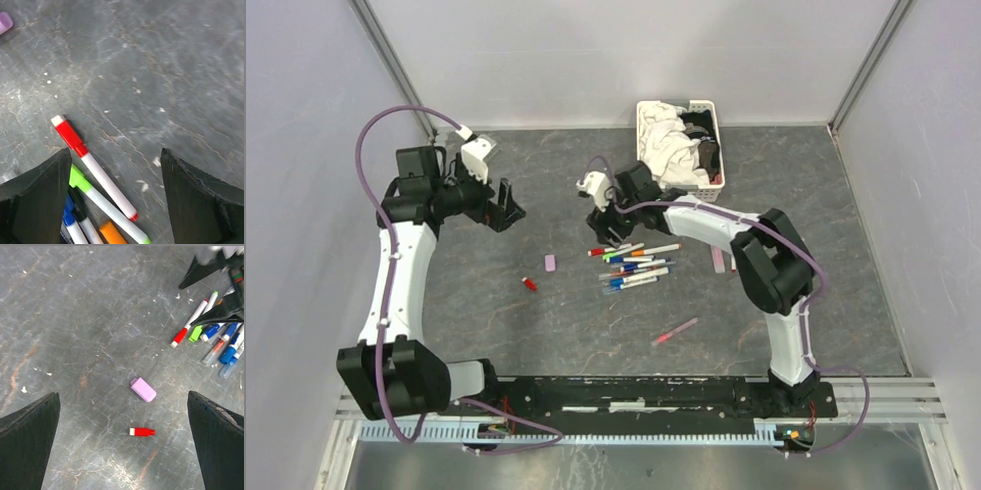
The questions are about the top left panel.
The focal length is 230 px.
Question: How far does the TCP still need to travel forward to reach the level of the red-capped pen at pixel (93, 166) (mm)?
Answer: The forward offset of the red-capped pen at pixel (93, 166) from the gripper's fingertips along the approach axis is 15 mm.

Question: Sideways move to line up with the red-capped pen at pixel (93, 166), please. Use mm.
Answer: Centering the tool tip on the red-capped pen at pixel (93, 166) calls for a sideways translation of 19 mm left.

